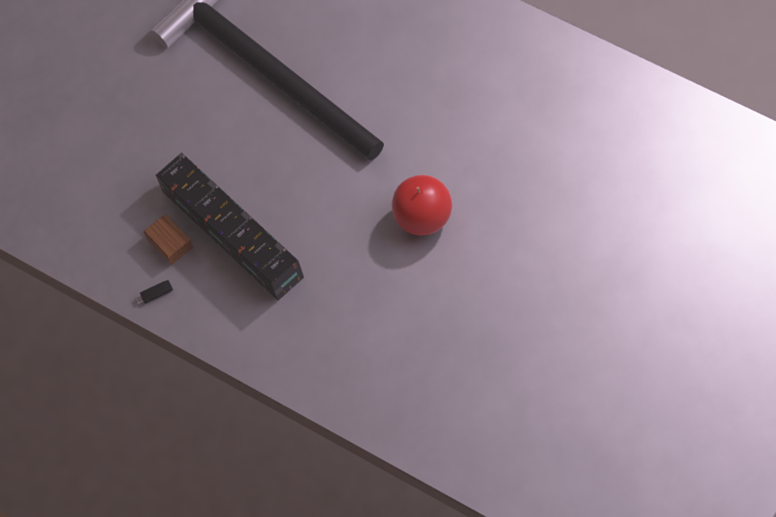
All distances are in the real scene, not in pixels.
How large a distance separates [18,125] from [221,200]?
27.7 centimetres

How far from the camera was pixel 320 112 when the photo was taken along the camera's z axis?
9.470 ft

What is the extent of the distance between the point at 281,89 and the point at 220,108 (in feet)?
0.241

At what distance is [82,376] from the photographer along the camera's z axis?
3.499m

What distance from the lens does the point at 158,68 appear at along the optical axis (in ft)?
9.720

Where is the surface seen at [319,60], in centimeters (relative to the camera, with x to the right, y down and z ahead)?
(-7.6, -22.0, 294.2)

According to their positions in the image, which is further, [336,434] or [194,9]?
[194,9]

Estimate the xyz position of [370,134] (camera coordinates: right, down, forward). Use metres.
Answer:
(-0.019, -0.135, 2.867)

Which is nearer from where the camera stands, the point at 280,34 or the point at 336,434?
the point at 336,434

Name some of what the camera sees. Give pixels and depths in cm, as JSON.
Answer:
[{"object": "box", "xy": [229, 226], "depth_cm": 281.5}, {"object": "plug", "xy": [154, 292], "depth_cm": 283.2}]

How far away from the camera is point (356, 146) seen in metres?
2.867

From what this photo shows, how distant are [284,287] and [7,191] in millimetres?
345

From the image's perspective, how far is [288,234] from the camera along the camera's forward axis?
9.355ft

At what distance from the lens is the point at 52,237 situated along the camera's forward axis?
9.462 feet

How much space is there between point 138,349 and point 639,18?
82.6cm

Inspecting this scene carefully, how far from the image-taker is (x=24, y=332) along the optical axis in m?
3.538

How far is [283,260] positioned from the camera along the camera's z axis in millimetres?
2790
